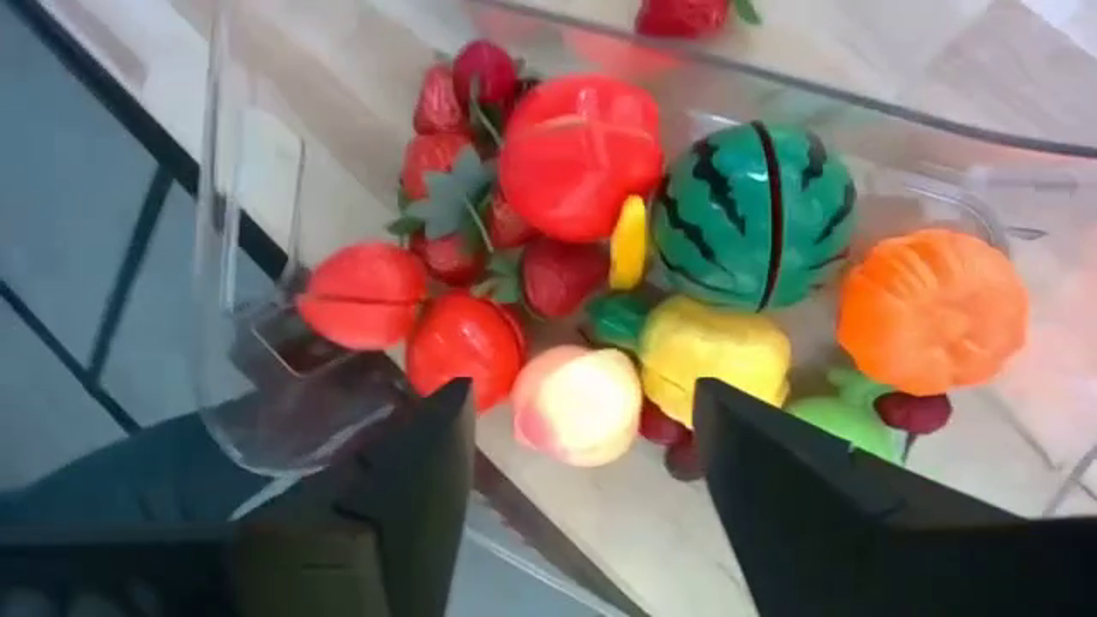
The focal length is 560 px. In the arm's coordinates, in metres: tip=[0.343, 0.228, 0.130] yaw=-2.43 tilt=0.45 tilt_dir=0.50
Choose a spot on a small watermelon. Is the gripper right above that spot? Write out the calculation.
Small watermelon: pixel (755, 192)
Where the gripper would land: (690, 300)
Offset right in the image ≈ 0.018 m
Offset up in the image ≈ 0.036 m
Image right, in the arm's axes = (cos(yaw), sin(yaw)) = (cos(-2.43), sin(-2.43)) = (-0.757, -0.653)
Image up, in the arm's axes = (-sin(yaw), cos(yaw)) = (0.653, -0.757)
Move = offset right × image right + offset up × image up = 0.018 × (-0.757, -0.653) + 0.036 × (0.653, -0.757) = (0.010, -0.039) m
Goal = tip + move = (0.343, 0.228) + (0.010, -0.039) = (0.353, 0.189) m
Length of the move = √(0.010² + (-0.039)²) = 0.040 m
Lined up (within 0.02 m)? 0.040 ≥ 0.02, so no
